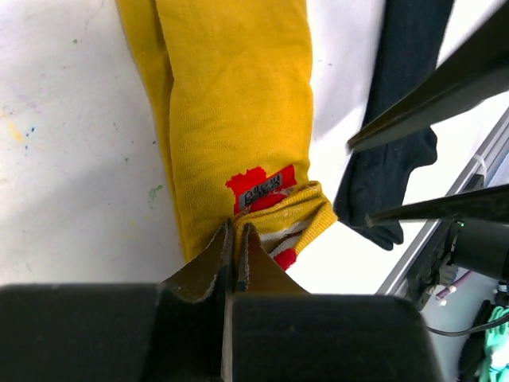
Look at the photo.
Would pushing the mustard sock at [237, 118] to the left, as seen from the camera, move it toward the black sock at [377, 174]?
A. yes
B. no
B.
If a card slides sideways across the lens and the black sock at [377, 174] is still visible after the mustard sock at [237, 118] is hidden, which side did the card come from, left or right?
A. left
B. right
A.
